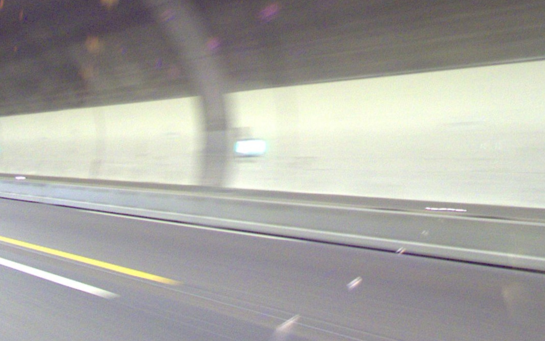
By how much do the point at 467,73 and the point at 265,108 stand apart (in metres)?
5.94

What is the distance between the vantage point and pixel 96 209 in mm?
11659

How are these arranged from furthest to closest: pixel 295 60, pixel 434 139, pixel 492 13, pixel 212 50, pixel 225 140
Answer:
pixel 225 140 > pixel 212 50 > pixel 295 60 > pixel 434 139 > pixel 492 13

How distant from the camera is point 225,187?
51.6 feet

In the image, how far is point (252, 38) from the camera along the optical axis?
47.5 ft

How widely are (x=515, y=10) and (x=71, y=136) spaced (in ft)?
60.7

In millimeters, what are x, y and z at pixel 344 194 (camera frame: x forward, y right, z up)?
(12887, 1787, -578)

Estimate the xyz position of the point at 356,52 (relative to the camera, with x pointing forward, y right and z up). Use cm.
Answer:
(1299, 211, 291)

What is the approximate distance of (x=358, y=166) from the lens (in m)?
13.5

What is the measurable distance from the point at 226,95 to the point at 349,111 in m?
4.43

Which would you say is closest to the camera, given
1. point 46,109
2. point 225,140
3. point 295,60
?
point 295,60

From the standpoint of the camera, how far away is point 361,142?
13.5 metres

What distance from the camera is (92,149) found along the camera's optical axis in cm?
2145

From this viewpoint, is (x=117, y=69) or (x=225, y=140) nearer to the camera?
(x=225, y=140)

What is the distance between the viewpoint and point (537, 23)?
10.4 meters

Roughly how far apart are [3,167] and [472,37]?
24404 millimetres

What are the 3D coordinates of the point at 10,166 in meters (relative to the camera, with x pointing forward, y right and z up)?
(26.22, -13.77, 0.16)

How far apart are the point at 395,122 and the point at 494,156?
2454 mm

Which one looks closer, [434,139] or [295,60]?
[434,139]

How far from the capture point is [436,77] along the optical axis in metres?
12.0

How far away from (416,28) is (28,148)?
20.6 m

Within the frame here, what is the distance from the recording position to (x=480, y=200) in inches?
444

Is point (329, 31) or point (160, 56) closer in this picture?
point (329, 31)
